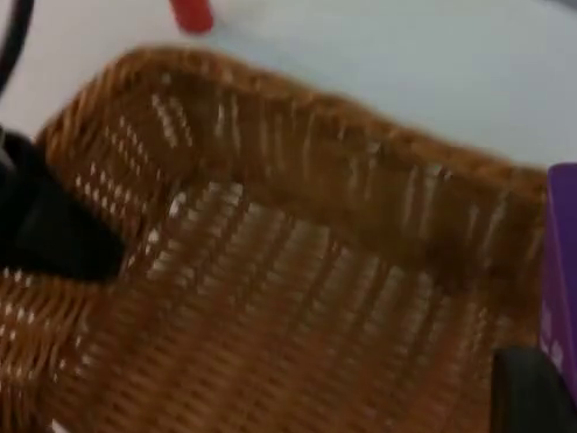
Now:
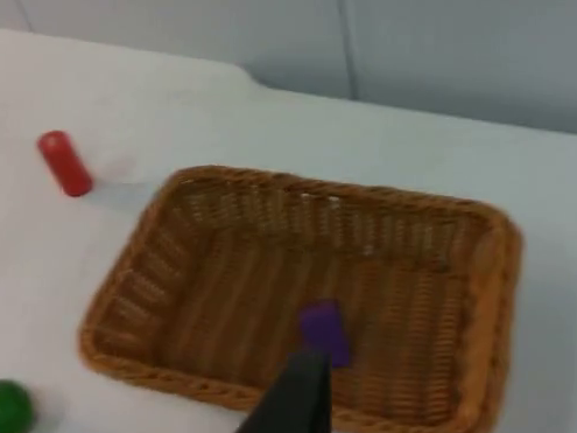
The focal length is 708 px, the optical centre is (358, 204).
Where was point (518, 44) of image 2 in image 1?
out of view
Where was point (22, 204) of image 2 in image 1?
[125, 29]
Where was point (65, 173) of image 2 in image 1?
[184, 7]
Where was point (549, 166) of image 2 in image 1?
out of view
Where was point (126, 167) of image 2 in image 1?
[255, 12]
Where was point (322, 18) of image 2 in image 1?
out of view
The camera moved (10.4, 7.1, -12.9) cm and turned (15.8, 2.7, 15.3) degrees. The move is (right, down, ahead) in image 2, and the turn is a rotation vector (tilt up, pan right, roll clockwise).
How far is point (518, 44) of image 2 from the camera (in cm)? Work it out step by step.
Match in image 1: out of view, so can't triangulate
Depth by eye ≈ 65.6 cm
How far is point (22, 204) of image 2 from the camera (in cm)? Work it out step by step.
Match in image 1: (125, 29)
Lens distortion: small
Without the rotation = (125, 29) rotated by (-15.8, -2.7, -15.3) degrees = (80, 296)
Parallax in y = 296 − 204 = 92 px
Pixels from centre = 296 − 204 = 92 px
Depth = (focal length × move down − pixels from centre × move ahead) / parallax = (708 × 7.1 − 92 × (-12.9)) / 92 = (5026.8 − (-1186.8)) / 92 = 6213.6 / 92 = 67.5 cm
